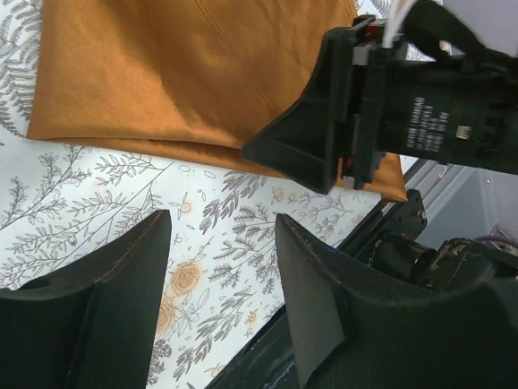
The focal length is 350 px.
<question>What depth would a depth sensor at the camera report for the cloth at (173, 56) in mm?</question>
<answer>258</answer>
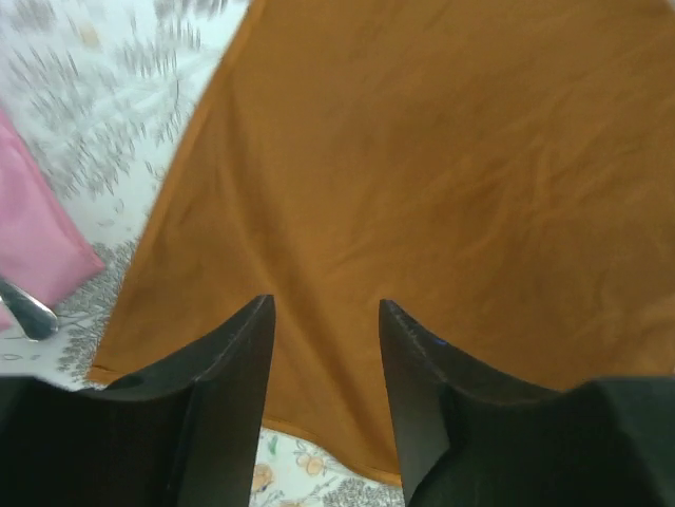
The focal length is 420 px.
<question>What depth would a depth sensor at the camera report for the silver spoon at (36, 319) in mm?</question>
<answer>223</answer>
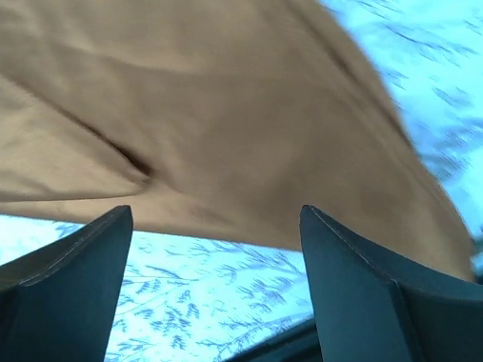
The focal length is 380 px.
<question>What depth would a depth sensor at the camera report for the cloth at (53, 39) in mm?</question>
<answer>193</answer>
